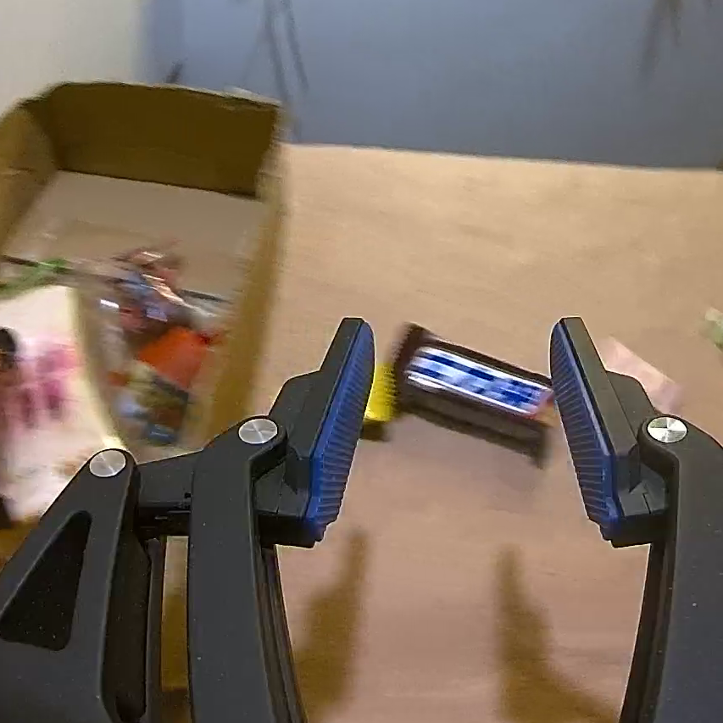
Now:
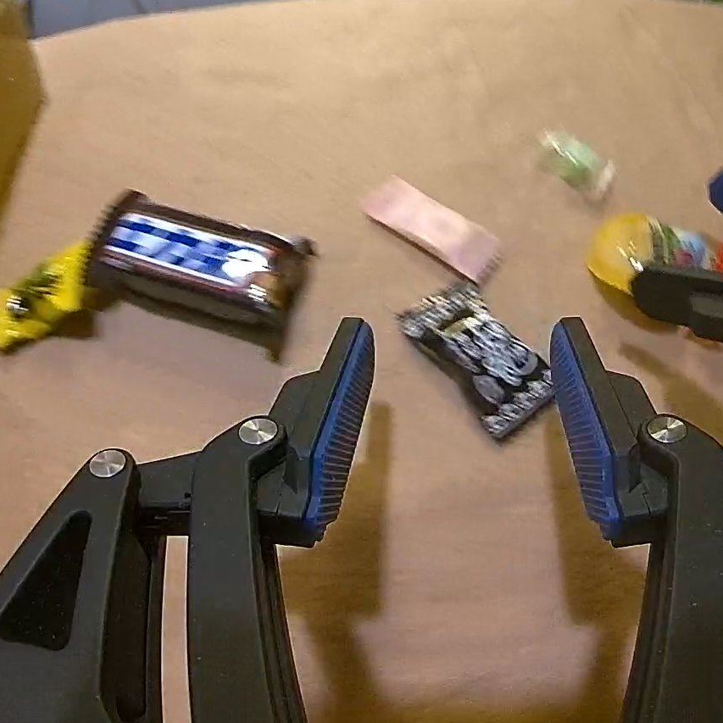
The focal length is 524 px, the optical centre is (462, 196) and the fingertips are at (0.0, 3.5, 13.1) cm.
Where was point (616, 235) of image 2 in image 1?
out of view
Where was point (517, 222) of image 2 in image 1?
[690, 376]
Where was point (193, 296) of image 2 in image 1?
[488, 417]
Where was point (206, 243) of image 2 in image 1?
[500, 379]
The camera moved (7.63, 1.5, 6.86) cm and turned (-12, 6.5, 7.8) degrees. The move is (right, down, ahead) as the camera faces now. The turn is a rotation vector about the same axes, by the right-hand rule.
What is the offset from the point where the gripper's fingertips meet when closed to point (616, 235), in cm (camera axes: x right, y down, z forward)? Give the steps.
In image 1: out of view, so can't triangulate
Depth by eye ≈ 18.7 cm
Right of the camera ≈ 5.7 cm
Down from the camera ≈ 1.4 cm
From the fingertips = (right, down, depth) − fingertips = (5.7, 1.4, 18.7) − (0.0, 3.5, 13.1) = (5.7, -2.1, 5.6) cm
Would the fingertips close on that exact spot? no
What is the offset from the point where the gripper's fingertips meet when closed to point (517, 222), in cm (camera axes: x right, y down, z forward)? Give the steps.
In image 1: (690, 376)
Lens distortion: too large to triangulate
Depth by eye ≈ 19.7 cm
Right of the camera = (x − centre x) × depth ÷ focal length = (517 − 462) × 19.7 ÷ 524 = 2.1 cm
Down from the camera = (y − centre y) × depth ÷ focal length = (222 − 196) × 19.7 ÷ 524 = 1.0 cm
From the fingertips = (right, down, depth) − fingertips = (2.1, 1.0, 19.7) − (0.0, 3.5, 13.1) = (2.1, -2.5, 6.6) cm
Would the fingertips close on that exact spot? no
